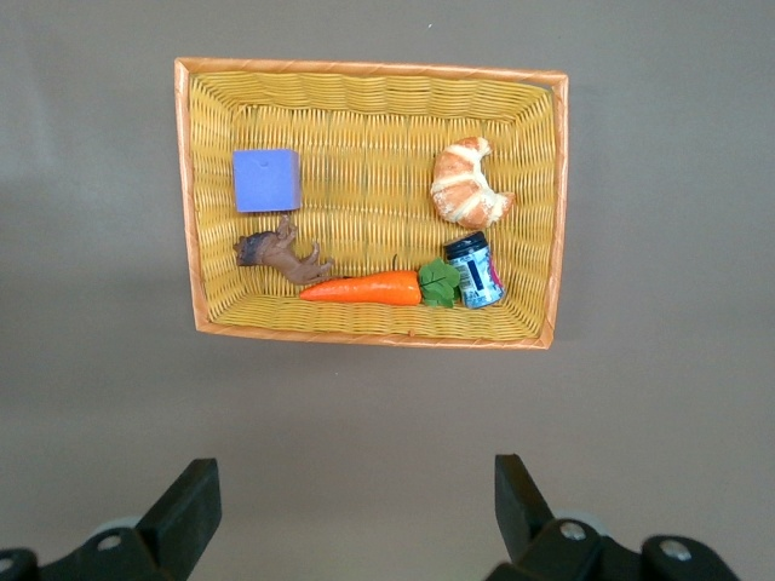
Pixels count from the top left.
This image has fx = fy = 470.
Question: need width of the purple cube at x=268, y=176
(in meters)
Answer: 0.067 meters.

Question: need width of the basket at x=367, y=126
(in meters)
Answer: 0.393 meters.

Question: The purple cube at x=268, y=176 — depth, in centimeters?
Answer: 48.3 centimeters.

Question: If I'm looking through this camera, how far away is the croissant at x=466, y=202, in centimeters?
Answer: 50.3 centimeters.

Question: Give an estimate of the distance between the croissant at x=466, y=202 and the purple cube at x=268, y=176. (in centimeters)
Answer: 21.0 centimeters.

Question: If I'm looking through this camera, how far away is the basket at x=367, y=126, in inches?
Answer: 20.8 inches.

